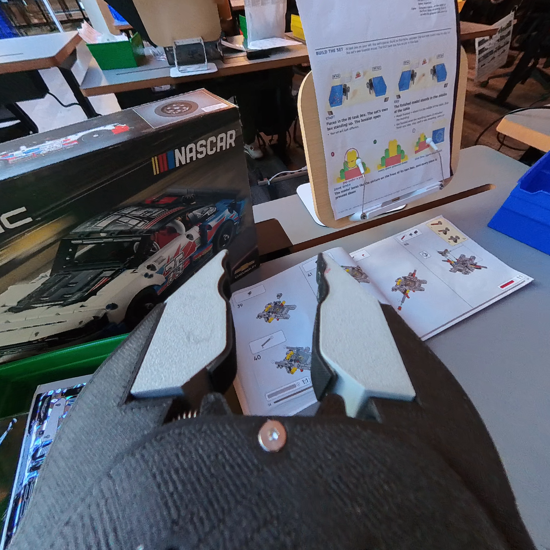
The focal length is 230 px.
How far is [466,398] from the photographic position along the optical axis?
6.1cm

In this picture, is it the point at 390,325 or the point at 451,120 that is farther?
the point at 451,120

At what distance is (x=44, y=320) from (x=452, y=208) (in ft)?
2.41

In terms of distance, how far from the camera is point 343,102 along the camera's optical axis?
0.34 meters

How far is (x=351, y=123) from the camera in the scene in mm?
360

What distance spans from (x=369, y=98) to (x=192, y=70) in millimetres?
1194

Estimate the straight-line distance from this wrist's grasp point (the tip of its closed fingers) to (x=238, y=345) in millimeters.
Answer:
242

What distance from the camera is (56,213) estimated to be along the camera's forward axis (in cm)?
19.9

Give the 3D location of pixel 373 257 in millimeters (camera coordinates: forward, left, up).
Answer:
(442, -189, 34)

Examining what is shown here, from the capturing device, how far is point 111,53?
3.802ft

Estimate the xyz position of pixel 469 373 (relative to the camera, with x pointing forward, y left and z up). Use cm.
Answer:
(31.9, -26.9, -13.6)

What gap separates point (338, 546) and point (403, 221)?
1.853 feet

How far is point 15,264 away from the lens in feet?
0.67

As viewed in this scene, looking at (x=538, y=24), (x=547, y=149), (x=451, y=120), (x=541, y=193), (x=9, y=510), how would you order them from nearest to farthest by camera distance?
(x=9, y=510), (x=541, y=193), (x=451, y=120), (x=547, y=149), (x=538, y=24)

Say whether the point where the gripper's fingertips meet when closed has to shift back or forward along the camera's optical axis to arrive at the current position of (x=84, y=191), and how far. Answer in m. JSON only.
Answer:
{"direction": "forward", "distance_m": 0.049}

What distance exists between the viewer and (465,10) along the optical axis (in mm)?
3339

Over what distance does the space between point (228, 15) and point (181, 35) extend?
0.66 metres

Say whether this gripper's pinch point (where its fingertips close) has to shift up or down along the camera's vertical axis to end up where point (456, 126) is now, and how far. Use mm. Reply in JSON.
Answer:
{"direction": "up", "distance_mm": 269}

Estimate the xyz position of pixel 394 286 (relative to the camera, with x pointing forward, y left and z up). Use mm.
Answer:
(401, -207, -20)

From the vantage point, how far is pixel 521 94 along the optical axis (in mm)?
2512

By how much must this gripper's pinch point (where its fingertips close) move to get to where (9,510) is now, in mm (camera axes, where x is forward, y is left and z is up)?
(45, 226, -216)

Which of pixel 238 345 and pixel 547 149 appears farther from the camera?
pixel 547 149

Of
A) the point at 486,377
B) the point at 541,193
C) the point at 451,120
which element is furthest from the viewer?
the point at 451,120

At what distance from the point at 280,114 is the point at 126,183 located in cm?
201.9

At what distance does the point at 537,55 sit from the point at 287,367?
152.40 inches

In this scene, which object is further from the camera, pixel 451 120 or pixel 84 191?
pixel 451 120

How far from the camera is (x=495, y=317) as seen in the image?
36.5 centimetres
